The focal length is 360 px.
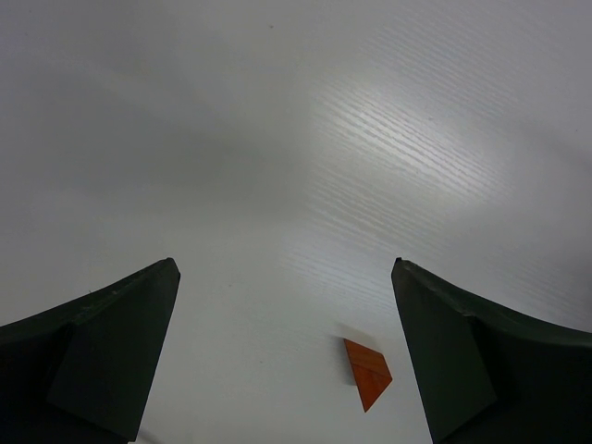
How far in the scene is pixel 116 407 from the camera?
9.9cm

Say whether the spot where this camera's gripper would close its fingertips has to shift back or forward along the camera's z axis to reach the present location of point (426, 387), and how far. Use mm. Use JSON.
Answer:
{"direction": "back", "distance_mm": 39}

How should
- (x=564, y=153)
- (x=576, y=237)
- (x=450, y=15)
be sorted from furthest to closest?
(x=576, y=237)
(x=564, y=153)
(x=450, y=15)

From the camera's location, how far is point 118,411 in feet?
0.330

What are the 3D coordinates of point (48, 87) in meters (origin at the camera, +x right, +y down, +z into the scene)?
(-0.152, -0.082, 0.217)

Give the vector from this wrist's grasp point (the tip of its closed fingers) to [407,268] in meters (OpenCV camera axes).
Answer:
(0.045, -0.002, -0.021)

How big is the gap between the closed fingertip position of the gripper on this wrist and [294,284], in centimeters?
13.7

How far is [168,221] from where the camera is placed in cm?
25.6

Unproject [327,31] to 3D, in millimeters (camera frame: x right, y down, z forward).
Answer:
(17, -115, 216)

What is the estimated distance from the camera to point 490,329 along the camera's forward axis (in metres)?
0.074

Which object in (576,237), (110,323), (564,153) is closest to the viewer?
(110,323)

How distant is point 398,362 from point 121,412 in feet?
0.880

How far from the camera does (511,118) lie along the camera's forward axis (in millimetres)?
244

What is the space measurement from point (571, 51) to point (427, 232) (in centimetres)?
14.7

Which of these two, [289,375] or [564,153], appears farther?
[289,375]

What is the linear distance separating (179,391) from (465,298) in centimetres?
29.5

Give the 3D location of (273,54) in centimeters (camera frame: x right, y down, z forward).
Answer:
(-1.6, -10.2, 21.9)

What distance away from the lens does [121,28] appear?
0.683 ft

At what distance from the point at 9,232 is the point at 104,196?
0.242ft

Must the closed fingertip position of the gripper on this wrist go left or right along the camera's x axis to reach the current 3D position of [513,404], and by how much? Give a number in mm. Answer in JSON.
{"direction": "right", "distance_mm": 46}

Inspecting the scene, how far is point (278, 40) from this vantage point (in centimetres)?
21.6

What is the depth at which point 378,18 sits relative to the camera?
21.5 centimetres

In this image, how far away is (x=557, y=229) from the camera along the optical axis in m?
0.280

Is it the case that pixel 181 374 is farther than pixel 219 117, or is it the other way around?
pixel 181 374

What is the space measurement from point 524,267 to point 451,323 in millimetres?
247

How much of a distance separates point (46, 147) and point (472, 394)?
10.44 inches

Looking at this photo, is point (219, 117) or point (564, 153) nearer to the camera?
point (219, 117)
